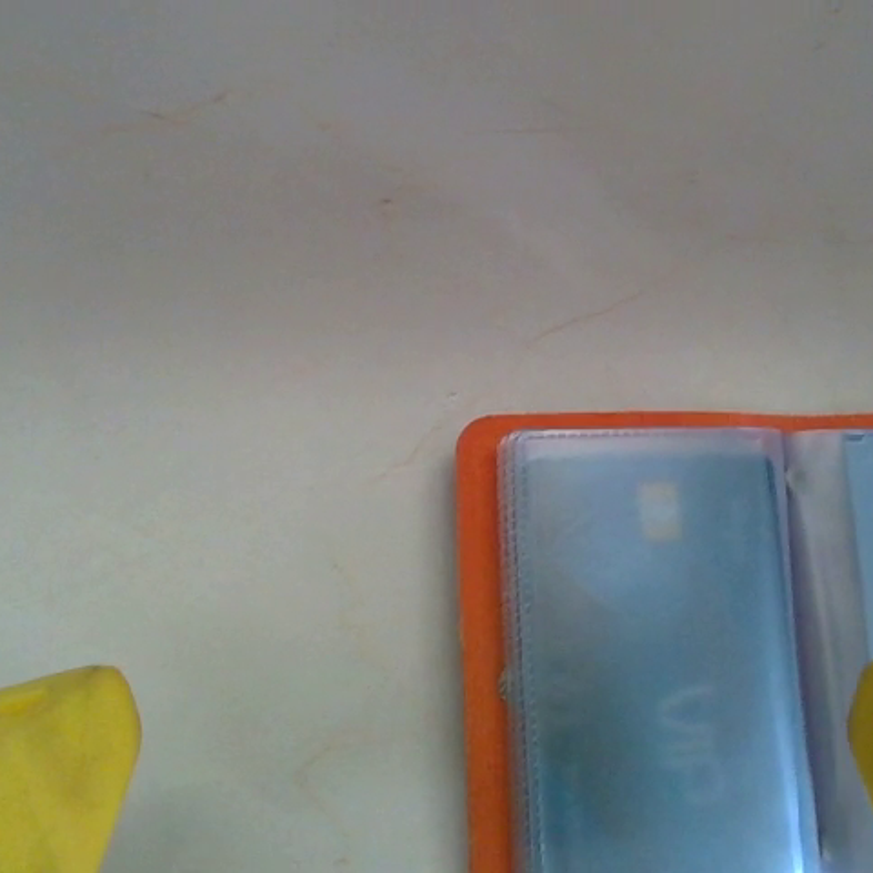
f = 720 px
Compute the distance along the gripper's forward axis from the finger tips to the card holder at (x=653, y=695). 0.027 metres
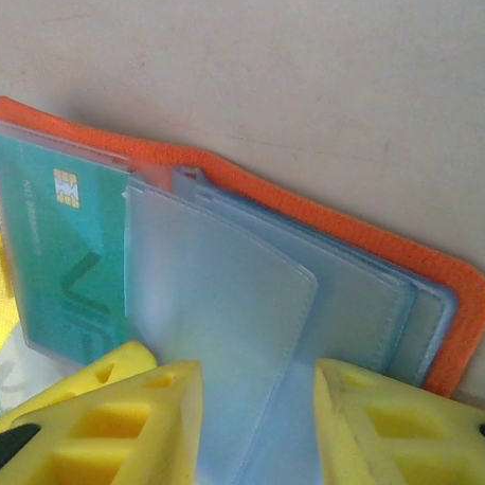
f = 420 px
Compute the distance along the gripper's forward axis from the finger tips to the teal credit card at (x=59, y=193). 0.038 metres
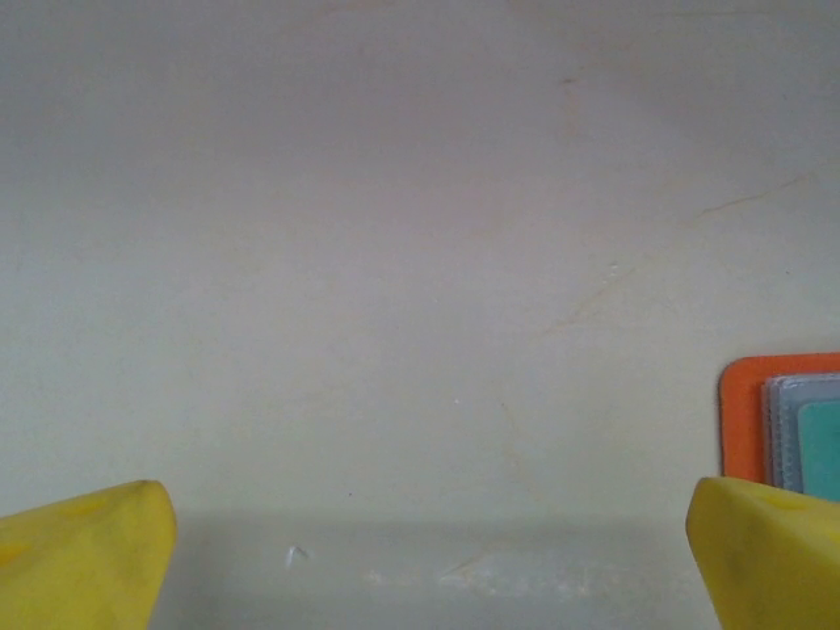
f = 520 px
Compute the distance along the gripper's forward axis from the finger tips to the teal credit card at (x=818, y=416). 0.026 metres
